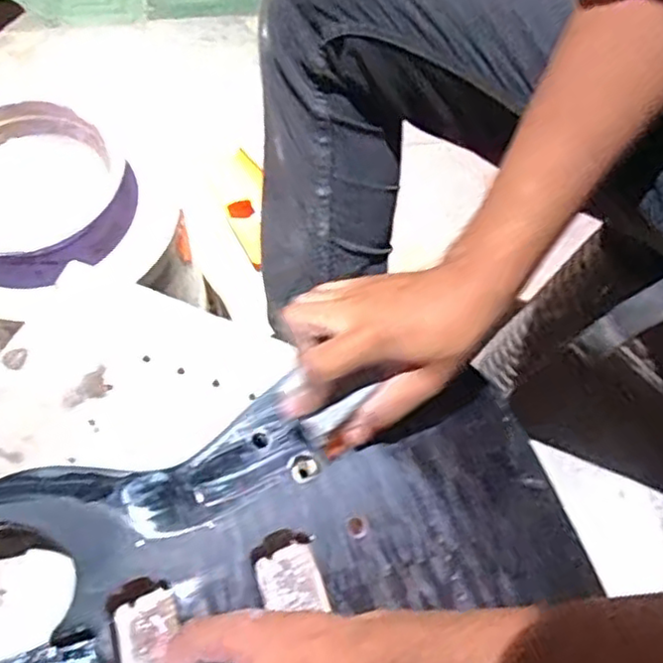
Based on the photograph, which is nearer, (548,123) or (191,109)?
(548,123)

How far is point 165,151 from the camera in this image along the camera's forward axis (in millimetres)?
1140

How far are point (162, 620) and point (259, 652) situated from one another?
0.250 feet

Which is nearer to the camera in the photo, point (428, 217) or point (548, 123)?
point (548, 123)

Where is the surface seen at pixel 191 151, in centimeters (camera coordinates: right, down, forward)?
(-25.1, -32.3, 113.0)

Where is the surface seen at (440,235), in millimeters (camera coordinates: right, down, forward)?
(175, -163, 1098)

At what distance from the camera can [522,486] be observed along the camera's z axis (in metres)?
0.462

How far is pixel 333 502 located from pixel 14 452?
0.796ft

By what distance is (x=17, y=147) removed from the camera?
0.696 metres

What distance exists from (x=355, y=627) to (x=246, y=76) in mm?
1073

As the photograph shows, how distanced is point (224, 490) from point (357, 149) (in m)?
0.284

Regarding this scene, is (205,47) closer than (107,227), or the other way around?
(107,227)

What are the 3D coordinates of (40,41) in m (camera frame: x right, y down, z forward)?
(-0.584, -0.581, 1.217)

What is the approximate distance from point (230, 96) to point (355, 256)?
0.757 m

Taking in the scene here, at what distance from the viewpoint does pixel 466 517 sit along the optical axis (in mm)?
445

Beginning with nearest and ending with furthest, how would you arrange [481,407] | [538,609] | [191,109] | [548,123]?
[538,609] < [548,123] < [481,407] < [191,109]

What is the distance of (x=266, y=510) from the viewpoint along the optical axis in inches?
17.16

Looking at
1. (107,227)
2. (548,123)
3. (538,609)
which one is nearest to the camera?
(538,609)

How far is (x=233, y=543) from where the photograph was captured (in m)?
0.427

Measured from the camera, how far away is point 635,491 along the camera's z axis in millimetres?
523

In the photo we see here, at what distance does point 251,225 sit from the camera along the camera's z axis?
1.060 m

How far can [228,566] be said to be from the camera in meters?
0.420

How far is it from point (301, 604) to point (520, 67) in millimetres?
387
